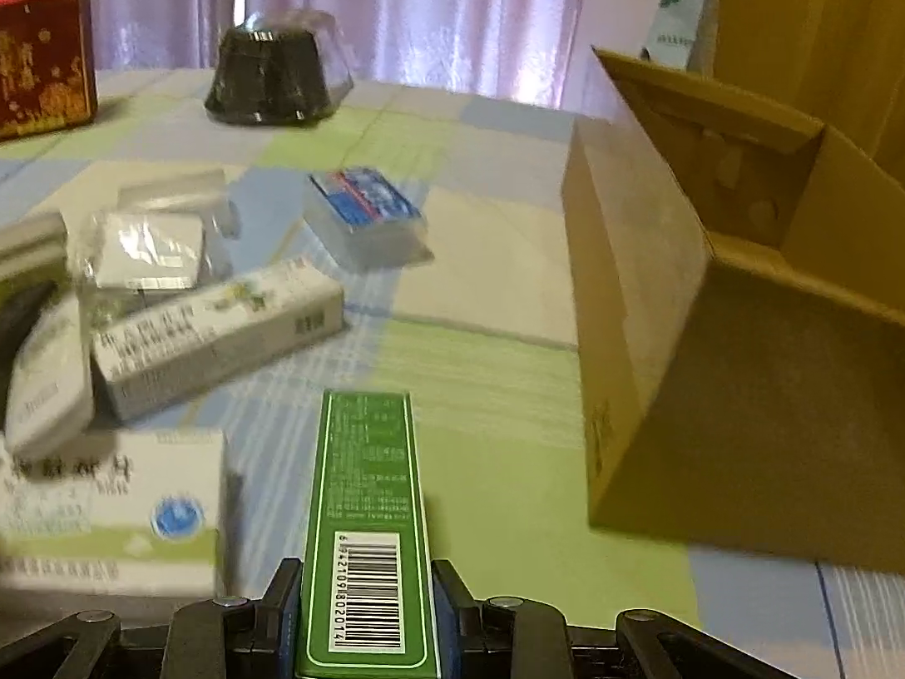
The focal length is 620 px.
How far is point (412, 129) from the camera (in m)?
0.539
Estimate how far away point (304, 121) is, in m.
0.529
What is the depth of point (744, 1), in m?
0.482
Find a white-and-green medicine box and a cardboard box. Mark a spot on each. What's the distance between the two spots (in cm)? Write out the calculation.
White-and-green medicine box: at (366, 666), depth ≈ 10.4 cm
Cardboard box: at (33, 24), depth ≈ 42.5 cm
Difference in the image plane ≈ 51.5 cm
Depth difference = 42.5 − 10.4 = 32.1 cm
Total distance = √(difference in the image plane² + depth difference²) = √(51.5² + 32.1²) = 60.7 cm
